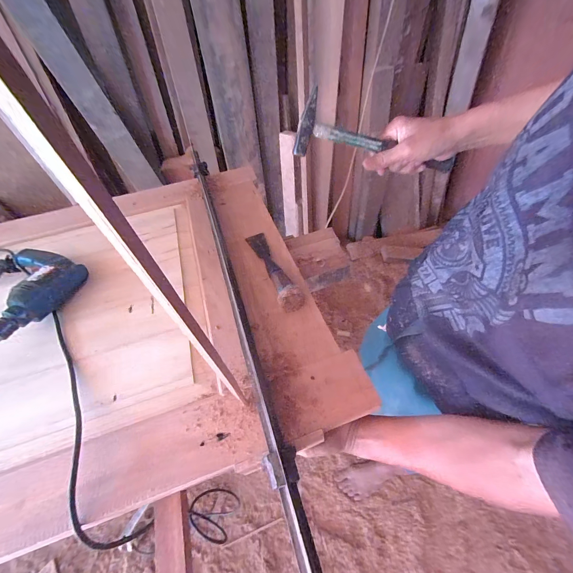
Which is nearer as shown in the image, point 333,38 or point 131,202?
point 131,202

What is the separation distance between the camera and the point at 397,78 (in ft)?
3.737

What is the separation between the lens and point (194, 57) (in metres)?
1.009

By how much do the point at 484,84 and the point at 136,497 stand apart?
1.743 meters

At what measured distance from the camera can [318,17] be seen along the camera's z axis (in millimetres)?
946

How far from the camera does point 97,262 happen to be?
64.0 cm

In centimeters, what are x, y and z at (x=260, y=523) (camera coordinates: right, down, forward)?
(-9.1, 81.3, 92.6)

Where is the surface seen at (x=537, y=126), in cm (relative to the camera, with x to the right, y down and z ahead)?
(19.8, -12.6, 21.3)

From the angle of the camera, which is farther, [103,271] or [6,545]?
[103,271]

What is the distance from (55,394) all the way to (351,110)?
1.336 meters

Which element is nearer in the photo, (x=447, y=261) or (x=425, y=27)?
(x=447, y=261)

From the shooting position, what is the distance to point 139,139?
1.102 metres

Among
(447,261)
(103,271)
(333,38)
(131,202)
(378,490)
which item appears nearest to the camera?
(447,261)

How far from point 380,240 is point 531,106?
126.6 cm

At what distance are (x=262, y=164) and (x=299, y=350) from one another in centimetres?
108.7

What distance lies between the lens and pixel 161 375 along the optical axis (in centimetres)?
44.9

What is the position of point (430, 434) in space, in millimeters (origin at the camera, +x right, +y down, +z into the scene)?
(190, 195, 356)

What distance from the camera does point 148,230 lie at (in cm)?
70.5

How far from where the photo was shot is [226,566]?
85.0 centimetres

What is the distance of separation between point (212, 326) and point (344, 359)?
9.62 inches

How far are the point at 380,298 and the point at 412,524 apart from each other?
904 mm

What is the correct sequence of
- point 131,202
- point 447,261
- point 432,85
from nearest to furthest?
1. point 447,261
2. point 131,202
3. point 432,85

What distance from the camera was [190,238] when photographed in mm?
679
